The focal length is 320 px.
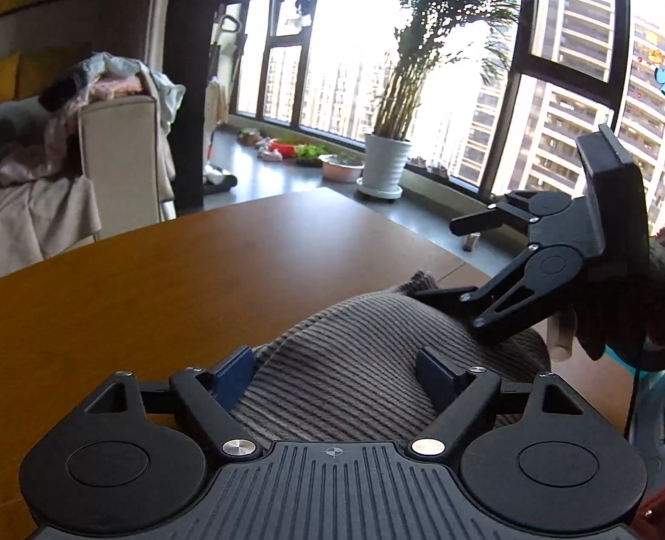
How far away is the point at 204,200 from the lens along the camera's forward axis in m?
1.55

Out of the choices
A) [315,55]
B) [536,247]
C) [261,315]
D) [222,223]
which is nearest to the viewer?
[536,247]

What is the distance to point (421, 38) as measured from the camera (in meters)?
1.56

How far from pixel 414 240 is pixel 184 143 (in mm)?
1298

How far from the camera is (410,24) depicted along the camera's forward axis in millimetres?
1548

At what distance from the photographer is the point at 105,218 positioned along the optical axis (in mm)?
748

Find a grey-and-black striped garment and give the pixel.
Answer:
(354, 350)

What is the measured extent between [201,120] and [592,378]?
5.263ft

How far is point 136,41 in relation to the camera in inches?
32.41

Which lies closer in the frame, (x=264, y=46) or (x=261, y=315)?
(x=261, y=315)

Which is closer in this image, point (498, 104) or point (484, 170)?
point (498, 104)

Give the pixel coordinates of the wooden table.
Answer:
[161,273]

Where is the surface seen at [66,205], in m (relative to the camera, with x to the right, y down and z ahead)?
(-0.708, -0.179, 0.626)

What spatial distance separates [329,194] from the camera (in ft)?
1.61

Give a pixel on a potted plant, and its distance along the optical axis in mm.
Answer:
[386, 165], 1910 mm

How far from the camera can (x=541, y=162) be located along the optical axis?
5.174ft

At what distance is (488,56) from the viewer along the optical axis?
146.7 centimetres

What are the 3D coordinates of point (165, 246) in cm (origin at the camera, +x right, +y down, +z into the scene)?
(-17.4, -2.5, 30.3)

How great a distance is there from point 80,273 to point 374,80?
8.335 feet

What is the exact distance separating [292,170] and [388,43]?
1269mm
